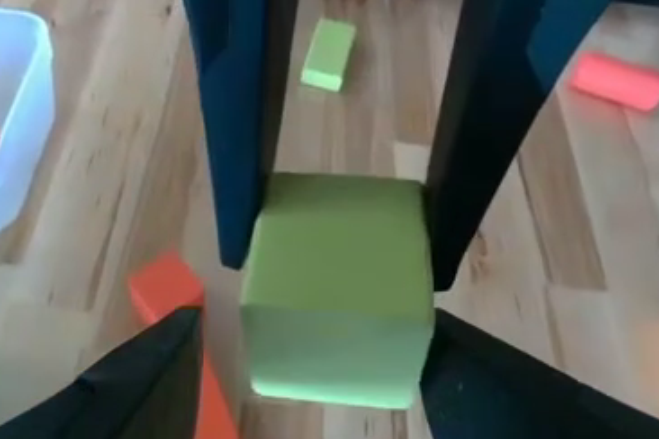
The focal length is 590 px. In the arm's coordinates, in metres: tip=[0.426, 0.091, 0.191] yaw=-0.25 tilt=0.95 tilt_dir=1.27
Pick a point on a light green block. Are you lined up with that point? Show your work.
Light green block: pixel (339, 277)
Spot straight below the gripper: (318, 337)
Gap right in the image ≈ 0.000 m
Gap up in the image ≈ -0.001 m
Image right, in the arm's axes = (cos(yaw), sin(yaw)) = (cos(-0.25), sin(-0.25)) = (0.969, -0.247)
Image up, in the arm's axes = (-sin(yaw), cos(yaw)) = (0.247, 0.969)
Move = gap right · image right + gap up · image up = 0.000 · (0.969, -0.247) + (-0.001) · (0.247, 0.969) = (0.000, -0.001) m
New position = tip + move = (0.426, 0.091) + (0.000, -0.001) = (0.426, 0.090) m
Length of the move = √(0.000² + (-0.001)²) = 0.001 m
Lined up (within 0.02 m)? 0.001 < 0.02, so yes
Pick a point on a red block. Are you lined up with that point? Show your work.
Red block: pixel (166, 286)
Spot straight below the gripper: (318, 337)
Gap right in the image ≈ -0.051 m
Gap up in the image ≈ 0.104 m
Image right, in the arm's axes = (cos(yaw), sin(yaw)) = (cos(-0.25), sin(-0.25)) = (0.969, -0.247)
Image up, in the arm's axes = (-sin(yaw), cos(yaw)) = (0.247, 0.969)
Move = gap right · image right + gap up · image up = -0.051 · (0.969, -0.247) + 0.104 · (0.247, 0.969) = (-0.024, 0.113) m
New position = tip + move = (0.426, 0.091) + (-0.024, 0.113) = (0.402, 0.204) m
Length of the move = √((-0.024)² + 0.113²) = 0.116 m
Lined up (within 0.02 m)? 0.116 ≥ 0.02, so no
